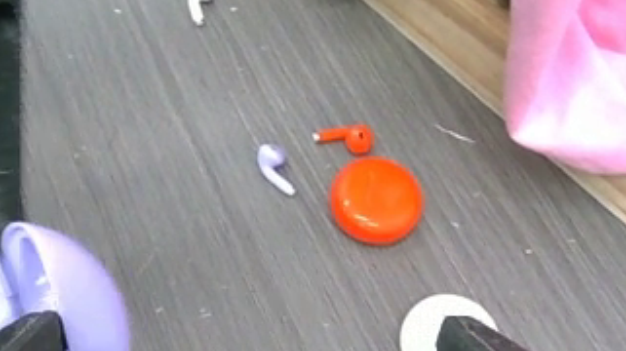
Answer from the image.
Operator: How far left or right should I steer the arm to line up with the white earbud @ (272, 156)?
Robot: Right by 9mm.
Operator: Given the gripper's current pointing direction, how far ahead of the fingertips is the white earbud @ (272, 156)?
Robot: 225mm.
